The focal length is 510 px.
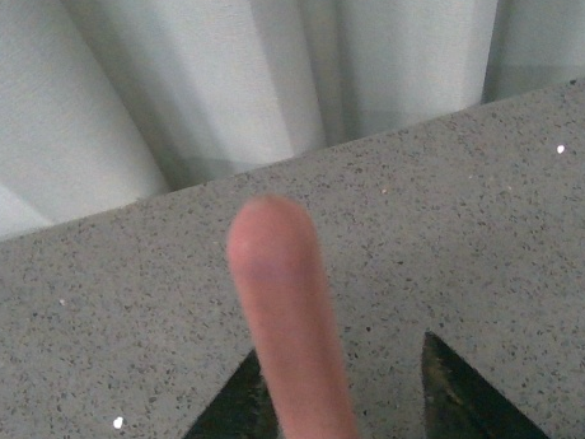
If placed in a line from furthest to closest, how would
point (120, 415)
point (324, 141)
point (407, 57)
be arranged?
point (324, 141) > point (407, 57) > point (120, 415)

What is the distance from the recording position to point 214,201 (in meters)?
0.311

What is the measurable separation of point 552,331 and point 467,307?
1.55 inches

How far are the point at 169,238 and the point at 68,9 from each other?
13.1 centimetres

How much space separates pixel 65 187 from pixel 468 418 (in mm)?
280

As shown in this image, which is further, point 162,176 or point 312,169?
point 162,176

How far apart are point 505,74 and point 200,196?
0.760ft

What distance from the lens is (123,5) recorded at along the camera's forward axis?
0.243 metres

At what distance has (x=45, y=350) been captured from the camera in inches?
10.93

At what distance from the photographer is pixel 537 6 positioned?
1.027ft

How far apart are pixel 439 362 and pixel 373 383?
0.158 meters

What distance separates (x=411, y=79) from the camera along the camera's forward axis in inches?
12.23

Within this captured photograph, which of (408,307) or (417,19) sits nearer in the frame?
(408,307)

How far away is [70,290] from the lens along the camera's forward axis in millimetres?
295

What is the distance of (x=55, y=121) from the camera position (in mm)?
262

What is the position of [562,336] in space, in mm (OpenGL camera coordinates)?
(126, -55, -232)

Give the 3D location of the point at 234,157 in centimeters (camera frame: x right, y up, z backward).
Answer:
(-3.7, 4.0, -32.9)

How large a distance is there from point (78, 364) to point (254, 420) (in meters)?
0.229

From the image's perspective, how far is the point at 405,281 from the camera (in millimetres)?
260

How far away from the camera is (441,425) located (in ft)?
0.280

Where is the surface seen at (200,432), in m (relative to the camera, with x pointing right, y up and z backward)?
(-0.013, -0.030, -0.070)

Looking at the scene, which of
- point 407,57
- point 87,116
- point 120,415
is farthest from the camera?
point 407,57

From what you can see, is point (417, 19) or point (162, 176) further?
point (162, 176)
